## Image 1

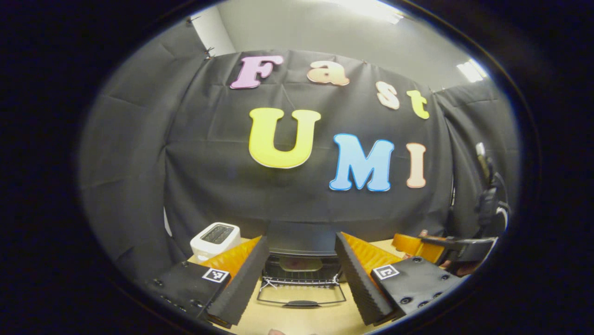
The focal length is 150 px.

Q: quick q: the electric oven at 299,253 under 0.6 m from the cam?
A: Yep
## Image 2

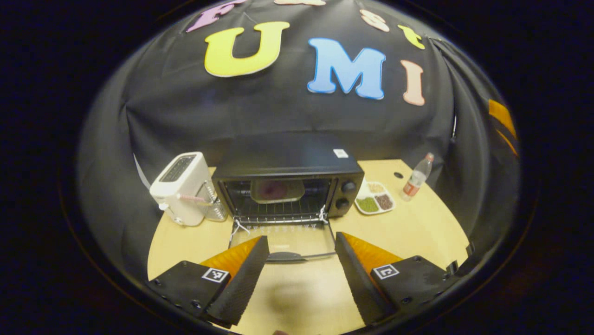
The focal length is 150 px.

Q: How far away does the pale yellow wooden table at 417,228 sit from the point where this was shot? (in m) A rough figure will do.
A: 0.34
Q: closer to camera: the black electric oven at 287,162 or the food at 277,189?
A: black electric oven
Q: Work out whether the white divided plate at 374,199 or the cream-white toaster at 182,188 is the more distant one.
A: white divided plate
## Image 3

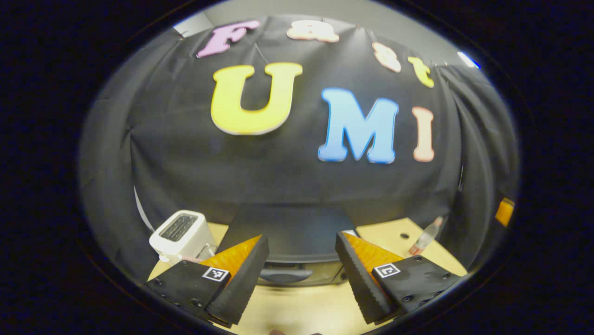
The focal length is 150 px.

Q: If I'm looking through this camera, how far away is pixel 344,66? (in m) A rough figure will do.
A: 0.45
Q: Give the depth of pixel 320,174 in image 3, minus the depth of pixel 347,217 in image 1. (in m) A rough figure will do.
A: -0.14
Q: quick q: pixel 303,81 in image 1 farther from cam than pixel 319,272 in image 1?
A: Yep
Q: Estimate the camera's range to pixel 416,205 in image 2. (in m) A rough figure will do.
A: 0.43
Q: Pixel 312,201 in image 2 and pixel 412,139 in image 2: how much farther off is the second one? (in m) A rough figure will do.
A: 0.23
